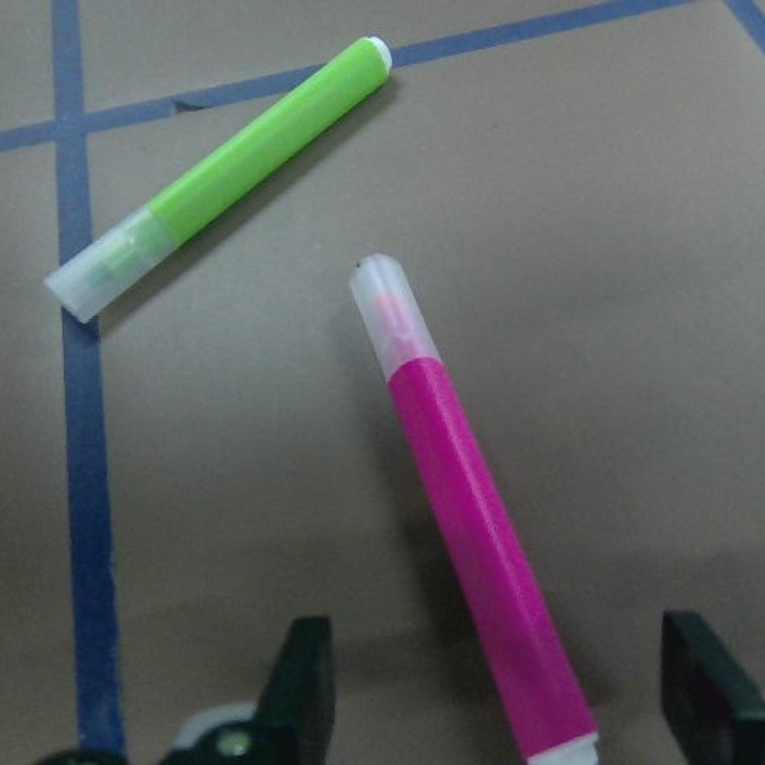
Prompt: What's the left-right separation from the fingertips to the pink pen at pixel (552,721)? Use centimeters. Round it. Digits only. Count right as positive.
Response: 1

